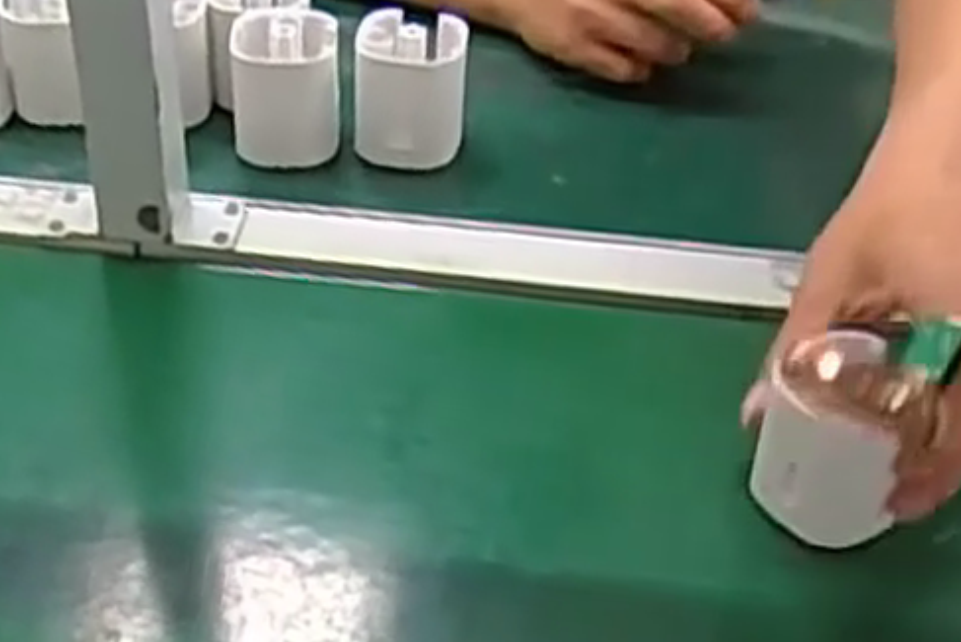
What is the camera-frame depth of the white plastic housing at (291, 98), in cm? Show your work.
Opposite edges: (282, 6), (282, 170)
True size parallel to the image plane ≈ 8.5 cm
Apparent size = 170 − 6 = 164 px
Focal length ≈ 1470 px
Distance from the camera = focal length × true size ÷ apparent size = 1470 × 8.5 ÷ 164 = 76.2 cm
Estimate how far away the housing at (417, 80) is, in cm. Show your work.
Opposite edges: (400, 8), (400, 171)
True size parallel to the image plane ≈ 8.5 cm
Apparent size = 171 − 8 = 163 px
Distance from the camera = focal length × true size ÷ apparent size = 1470 × 8.5 ÷ 163 = 76.7 cm
